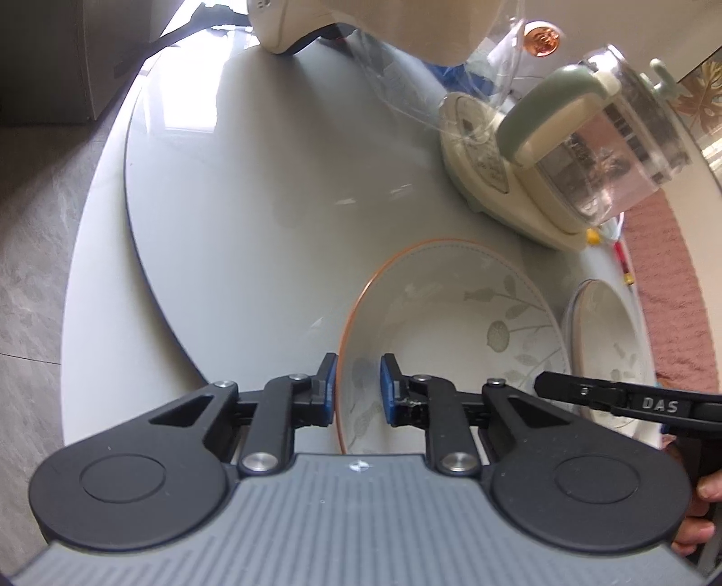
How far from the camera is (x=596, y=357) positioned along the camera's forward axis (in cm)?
30.6

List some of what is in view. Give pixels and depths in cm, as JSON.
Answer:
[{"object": "table", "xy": [225, 203], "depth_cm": 20.6}, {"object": "orange-rimmed bowl", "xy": [451, 307], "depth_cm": 22.4}]

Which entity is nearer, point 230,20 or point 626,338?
point 230,20

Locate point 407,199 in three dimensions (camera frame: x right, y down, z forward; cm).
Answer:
(4.1, -7.4, 27.7)

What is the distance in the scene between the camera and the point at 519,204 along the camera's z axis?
0.297 m

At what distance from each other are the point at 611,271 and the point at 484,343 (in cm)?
39.0

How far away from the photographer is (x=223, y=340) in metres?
0.179

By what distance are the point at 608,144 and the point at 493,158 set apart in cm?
12.0

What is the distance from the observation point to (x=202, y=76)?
0.757 ft

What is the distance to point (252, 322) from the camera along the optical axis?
0.620ft

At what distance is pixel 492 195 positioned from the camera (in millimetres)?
284

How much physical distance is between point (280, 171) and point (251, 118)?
58 mm

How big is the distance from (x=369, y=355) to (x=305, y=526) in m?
0.144

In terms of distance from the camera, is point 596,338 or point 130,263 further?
point 596,338

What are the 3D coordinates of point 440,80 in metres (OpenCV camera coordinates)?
(0.113, -0.287, 0.400)

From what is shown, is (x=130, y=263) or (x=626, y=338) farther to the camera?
(x=626, y=338)

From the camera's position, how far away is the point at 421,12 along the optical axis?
0.201 m

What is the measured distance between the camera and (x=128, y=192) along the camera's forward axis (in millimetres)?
181
